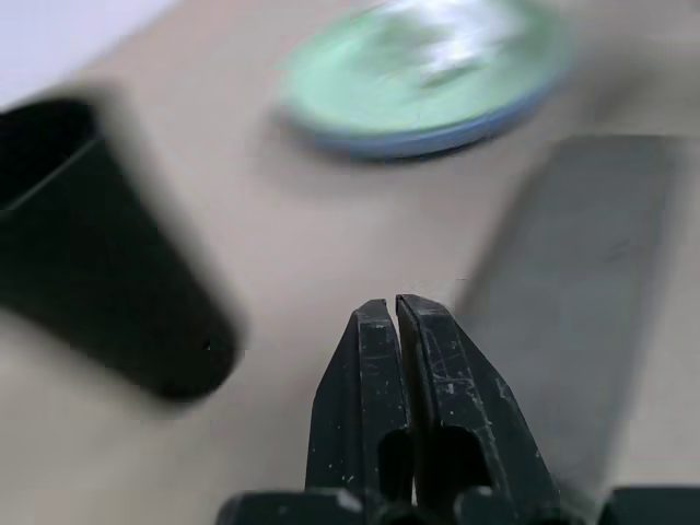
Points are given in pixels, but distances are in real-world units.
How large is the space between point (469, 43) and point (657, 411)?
261 mm

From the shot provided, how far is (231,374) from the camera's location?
19.2 cm

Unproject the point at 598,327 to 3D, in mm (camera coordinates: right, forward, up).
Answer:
(86, 149, -22)

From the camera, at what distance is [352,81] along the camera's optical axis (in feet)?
1.009

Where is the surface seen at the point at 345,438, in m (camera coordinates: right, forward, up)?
(-0.001, 0.061, -0.024)

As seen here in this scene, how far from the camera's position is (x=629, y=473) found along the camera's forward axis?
0.457ft

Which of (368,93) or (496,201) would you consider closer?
(496,201)

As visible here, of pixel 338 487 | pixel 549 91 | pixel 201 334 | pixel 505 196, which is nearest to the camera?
pixel 338 487

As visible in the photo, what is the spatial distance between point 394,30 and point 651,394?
0.311 meters

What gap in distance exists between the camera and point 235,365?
0.194 m

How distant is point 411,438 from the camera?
0.061 metres

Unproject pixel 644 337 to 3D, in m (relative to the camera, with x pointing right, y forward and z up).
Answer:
(0.111, 0.162, -0.027)

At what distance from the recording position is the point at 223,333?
0.613ft

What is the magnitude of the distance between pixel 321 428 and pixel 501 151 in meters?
0.215

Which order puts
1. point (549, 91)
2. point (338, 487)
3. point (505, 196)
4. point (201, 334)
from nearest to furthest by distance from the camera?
point (338, 487) → point (201, 334) → point (505, 196) → point (549, 91)

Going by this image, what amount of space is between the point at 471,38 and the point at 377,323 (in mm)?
294

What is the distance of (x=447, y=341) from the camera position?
0.247ft

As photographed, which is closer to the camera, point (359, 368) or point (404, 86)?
point (359, 368)

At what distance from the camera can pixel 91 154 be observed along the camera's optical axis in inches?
4.60

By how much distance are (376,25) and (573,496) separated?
355 millimetres

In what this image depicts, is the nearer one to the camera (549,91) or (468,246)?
(468,246)

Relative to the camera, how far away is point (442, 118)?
0.819ft
